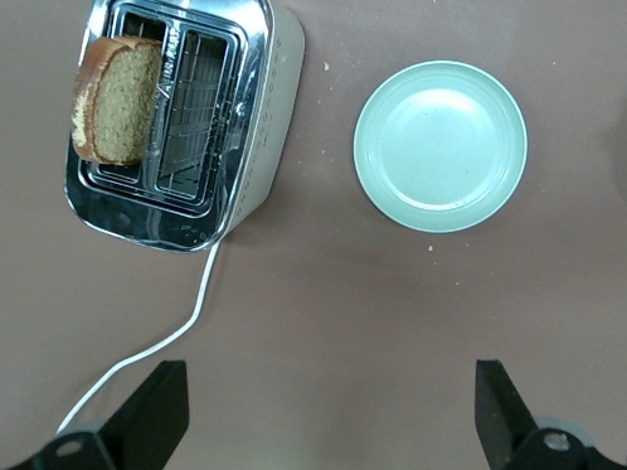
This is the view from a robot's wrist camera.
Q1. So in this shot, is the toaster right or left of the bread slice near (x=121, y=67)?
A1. Right

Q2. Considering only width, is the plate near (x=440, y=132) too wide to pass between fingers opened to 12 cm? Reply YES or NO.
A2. YES

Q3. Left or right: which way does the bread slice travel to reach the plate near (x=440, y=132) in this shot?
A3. Right

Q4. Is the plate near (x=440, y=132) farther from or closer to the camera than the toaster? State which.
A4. Farther

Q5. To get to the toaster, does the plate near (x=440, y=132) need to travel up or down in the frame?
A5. Up

